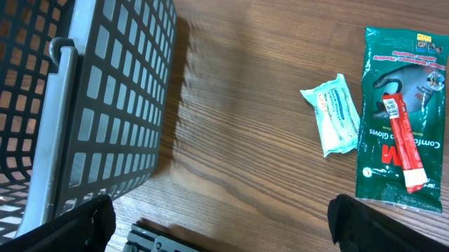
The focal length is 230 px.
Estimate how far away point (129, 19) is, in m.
0.231
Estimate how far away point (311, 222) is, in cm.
37.3
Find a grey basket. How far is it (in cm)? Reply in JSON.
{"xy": [95, 159], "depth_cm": 20.5}
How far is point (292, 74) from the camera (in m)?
0.414
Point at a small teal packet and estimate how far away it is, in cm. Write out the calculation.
Pixel: (330, 99)
Edges: (322, 84), (347, 151)
Size in pixels = √((347 − 322)² + (151 − 84)²) = 72 px
Real size ≈ 11.5 cm
Depth = focal length × real size ÷ size in pixels = 230 × 11.5 ÷ 72 = 36.7 cm
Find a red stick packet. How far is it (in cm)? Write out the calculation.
Pixel: (415, 176)
Edges: (392, 94), (418, 189)
Size in pixels = √((418 − 392)² + (189 − 94)²) = 98 px
Real size ≈ 15.2 cm
Depth = focal length × real size ÷ size in pixels = 230 × 15.2 ÷ 98 = 35.7 cm
